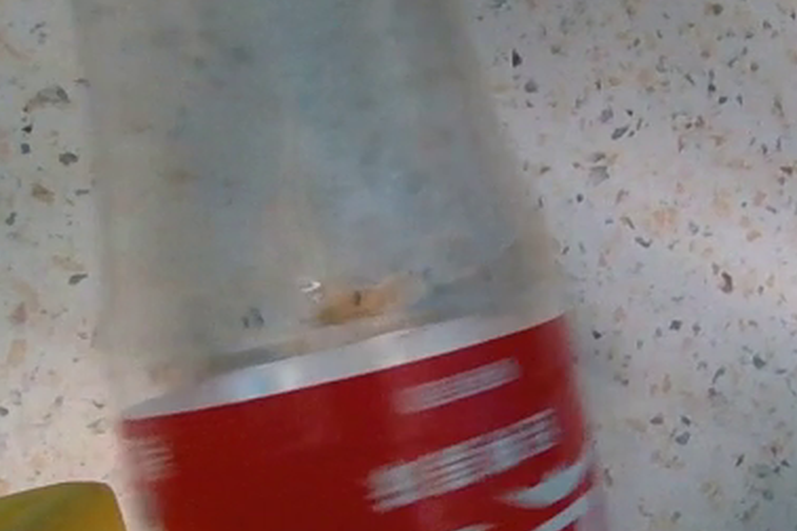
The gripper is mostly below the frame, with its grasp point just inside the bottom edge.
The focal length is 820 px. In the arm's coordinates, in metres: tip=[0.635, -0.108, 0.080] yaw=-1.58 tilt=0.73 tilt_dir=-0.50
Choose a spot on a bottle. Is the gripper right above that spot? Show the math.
Bottle: at (329, 312)
Going straight down, the gripper lands at: (403, 465)
Error right in the picture ≈ -0.014 m
Error up in the picture ≈ 0.027 m
Picture right, in the arm's axes = (cos(yaw), sin(yaw)) = (cos(-1.58), sin(-1.58)) = (-0.009, -1.000)
Picture up, in the arm's axes = (-sin(yaw), cos(yaw)) = (1.000, -0.009)
Move = error right · picture right + error up · picture up = -0.014 · (-0.009, -1.000) + 0.027 · (1.000, -0.009) = (0.027, 0.014) m
Target = tip + move = (0.635, -0.108) + (0.027, 0.014) = (0.662, -0.094) m
Distance to move = √(0.027² + 0.014²) = 0.030 m
Lined up (within 0.02 m)? 0.030 ≥ 0.02, so no
